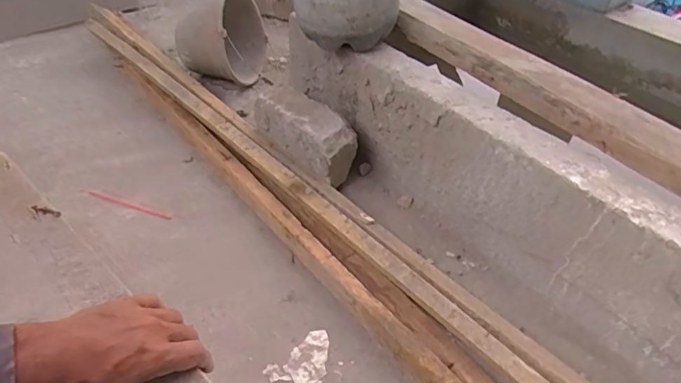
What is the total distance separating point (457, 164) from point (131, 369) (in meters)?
0.812

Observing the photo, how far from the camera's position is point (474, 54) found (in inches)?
41.74

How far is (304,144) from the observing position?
1237mm

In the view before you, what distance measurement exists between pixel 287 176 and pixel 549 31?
0.954 m

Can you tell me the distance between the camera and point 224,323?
3.293ft

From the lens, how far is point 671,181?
2.790 ft

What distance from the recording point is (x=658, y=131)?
0.890 meters

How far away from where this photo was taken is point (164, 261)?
3.594ft

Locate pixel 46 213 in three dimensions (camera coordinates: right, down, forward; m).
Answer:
(-0.339, 0.025, 0.578)

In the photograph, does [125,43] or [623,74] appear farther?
[125,43]

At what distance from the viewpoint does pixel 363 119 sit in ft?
4.209

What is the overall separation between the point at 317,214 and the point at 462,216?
32.5 cm

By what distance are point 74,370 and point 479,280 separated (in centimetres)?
86.0

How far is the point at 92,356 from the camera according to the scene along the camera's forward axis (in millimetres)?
420

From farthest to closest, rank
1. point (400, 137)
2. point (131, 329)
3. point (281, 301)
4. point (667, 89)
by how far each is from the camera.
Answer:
point (667, 89), point (400, 137), point (281, 301), point (131, 329)

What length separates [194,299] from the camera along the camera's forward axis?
3.432 feet

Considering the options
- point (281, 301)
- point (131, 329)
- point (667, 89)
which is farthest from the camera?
point (667, 89)

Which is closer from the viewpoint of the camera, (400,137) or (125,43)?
(400,137)

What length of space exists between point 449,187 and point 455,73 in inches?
31.63

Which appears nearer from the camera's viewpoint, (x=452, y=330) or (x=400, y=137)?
(x=452, y=330)

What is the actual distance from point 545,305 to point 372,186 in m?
0.493

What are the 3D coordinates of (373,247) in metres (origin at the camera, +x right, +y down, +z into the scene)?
(0.067, 0.114, 1.021)

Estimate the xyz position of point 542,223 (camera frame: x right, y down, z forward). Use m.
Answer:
(0.385, 0.060, 0.960)
